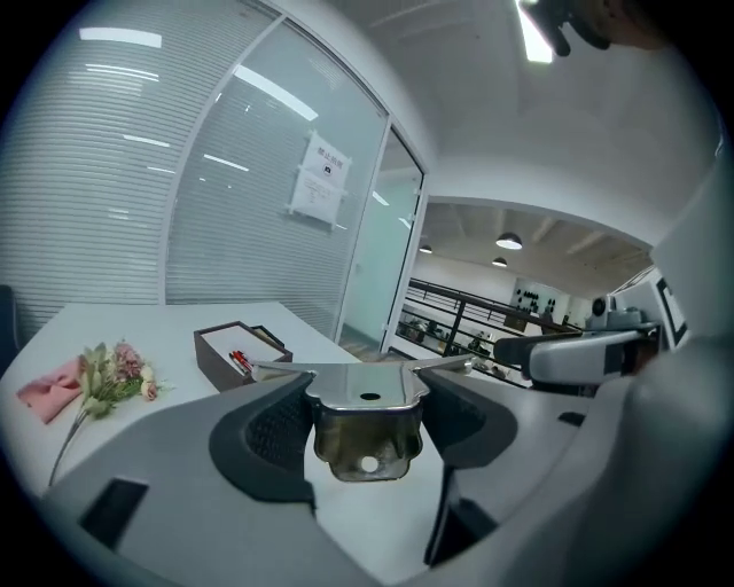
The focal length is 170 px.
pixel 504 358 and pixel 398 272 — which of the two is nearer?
pixel 504 358

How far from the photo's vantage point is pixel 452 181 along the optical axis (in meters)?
1.853

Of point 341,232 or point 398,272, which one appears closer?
point 341,232

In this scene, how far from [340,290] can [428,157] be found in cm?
194.1

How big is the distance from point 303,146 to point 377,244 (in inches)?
40.97

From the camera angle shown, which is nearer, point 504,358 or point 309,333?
point 504,358

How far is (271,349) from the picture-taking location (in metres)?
0.335

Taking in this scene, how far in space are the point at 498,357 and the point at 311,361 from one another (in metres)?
0.460

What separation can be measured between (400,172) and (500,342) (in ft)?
6.359

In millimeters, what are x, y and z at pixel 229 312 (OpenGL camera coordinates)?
(-550, -92, -594)

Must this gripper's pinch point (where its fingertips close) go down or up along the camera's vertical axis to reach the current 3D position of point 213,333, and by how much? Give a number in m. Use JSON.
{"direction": "down", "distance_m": 0.044}

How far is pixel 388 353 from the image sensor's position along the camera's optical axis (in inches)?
86.91

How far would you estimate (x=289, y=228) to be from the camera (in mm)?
847

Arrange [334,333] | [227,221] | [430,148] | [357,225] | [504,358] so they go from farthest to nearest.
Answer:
[430,148] > [334,333] > [357,225] > [227,221] > [504,358]

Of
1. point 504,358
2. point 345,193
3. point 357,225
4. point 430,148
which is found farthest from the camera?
point 430,148

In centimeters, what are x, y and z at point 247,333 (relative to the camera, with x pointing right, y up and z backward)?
(-28.7, -10.5, -36.5)

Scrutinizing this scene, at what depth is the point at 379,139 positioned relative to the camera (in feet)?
3.651

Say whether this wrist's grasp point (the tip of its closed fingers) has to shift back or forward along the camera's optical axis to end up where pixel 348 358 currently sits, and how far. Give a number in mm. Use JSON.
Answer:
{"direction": "forward", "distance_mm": 429}

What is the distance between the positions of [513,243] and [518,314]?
1.855 m

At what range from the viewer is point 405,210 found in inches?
72.30

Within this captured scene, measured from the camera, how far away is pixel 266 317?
66.7 centimetres

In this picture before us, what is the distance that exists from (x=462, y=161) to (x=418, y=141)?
735 millimetres

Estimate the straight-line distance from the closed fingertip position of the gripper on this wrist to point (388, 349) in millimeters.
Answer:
2285

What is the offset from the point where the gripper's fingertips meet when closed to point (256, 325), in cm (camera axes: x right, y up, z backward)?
(-41.5, -7.8, -46.5)

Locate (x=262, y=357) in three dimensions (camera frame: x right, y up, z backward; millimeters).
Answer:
(-205, -134, -301)

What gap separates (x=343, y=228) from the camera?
1.138 metres

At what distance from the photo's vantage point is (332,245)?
110.6 cm
